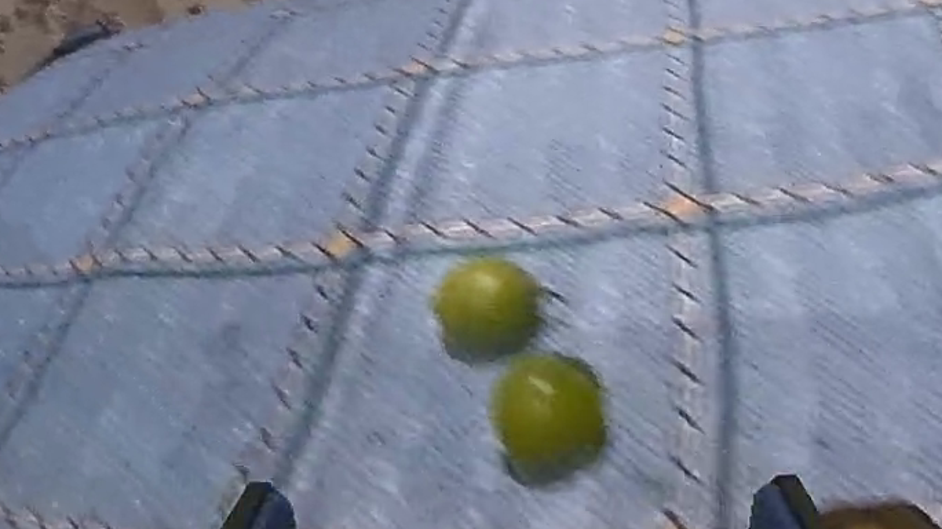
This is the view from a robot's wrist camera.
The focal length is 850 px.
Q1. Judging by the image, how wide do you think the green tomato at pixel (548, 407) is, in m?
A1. 0.03 m

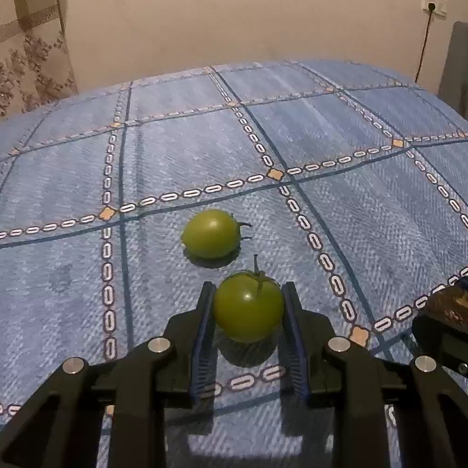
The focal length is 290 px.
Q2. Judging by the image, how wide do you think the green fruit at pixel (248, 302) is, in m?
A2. 0.03 m

